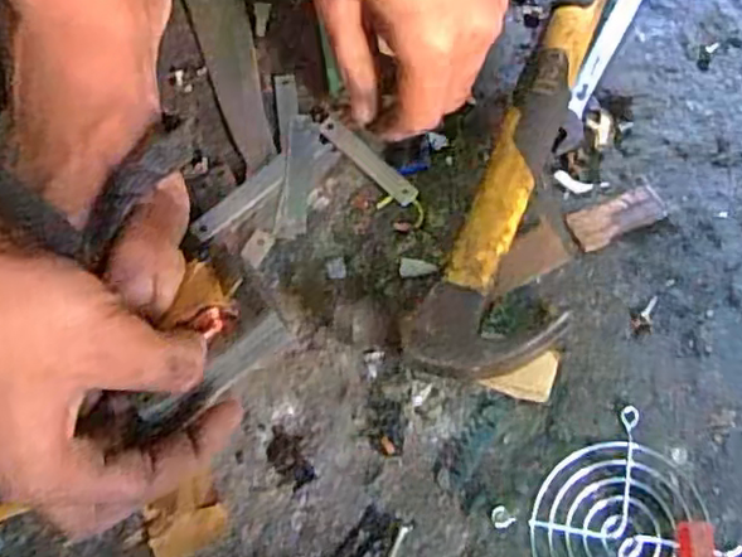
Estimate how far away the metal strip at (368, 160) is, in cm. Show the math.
Opposite edges: (323, 120), (414, 202)
Physical span: about 6.3 cm
Apparent span = sqrt((414 - 323)^2 + (202 - 120)^2) = 122 px
Focal length: about 790 px
Distance = focal length * physical span / apparent span = 790 * 6.3 / 122 = 40.8 cm
